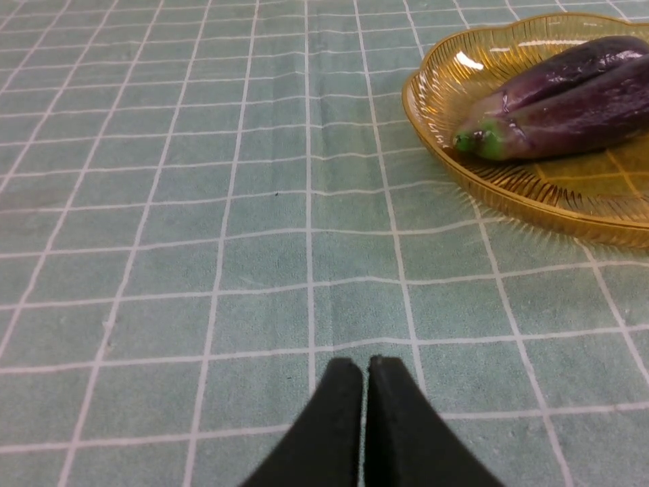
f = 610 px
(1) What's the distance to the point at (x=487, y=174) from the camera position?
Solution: approx. 37 cm
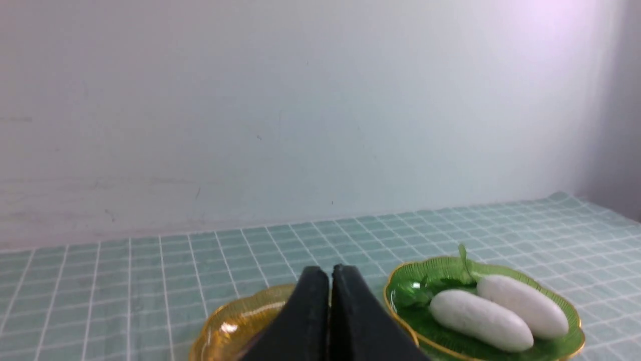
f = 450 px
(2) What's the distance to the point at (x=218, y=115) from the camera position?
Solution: approx. 79 cm
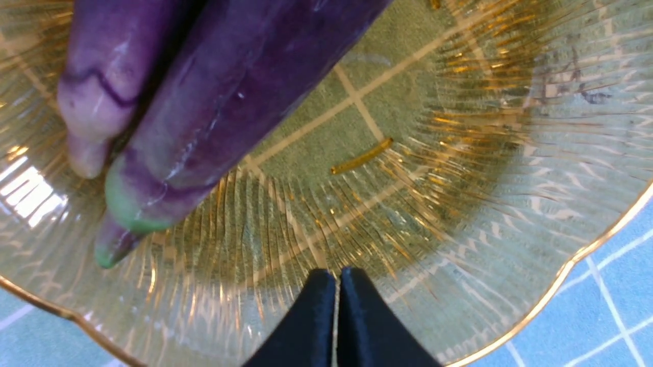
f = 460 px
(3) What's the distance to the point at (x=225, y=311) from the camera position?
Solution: approx. 19 cm
